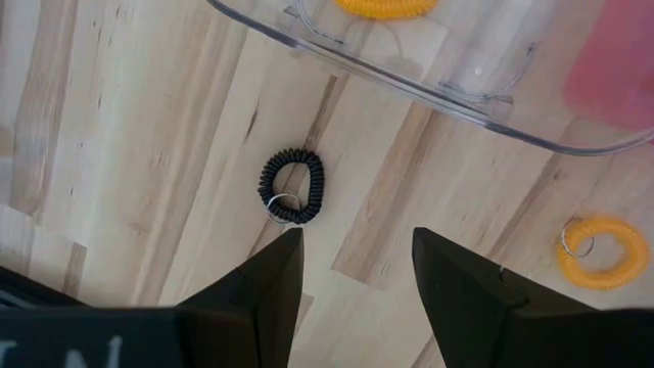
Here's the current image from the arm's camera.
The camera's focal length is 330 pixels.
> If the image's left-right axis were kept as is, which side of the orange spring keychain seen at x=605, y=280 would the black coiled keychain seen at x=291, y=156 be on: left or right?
left
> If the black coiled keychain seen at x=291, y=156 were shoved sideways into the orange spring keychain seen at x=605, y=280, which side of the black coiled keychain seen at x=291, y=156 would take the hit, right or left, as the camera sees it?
right
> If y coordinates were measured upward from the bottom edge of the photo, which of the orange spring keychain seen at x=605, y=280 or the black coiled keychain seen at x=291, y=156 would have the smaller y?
the orange spring keychain
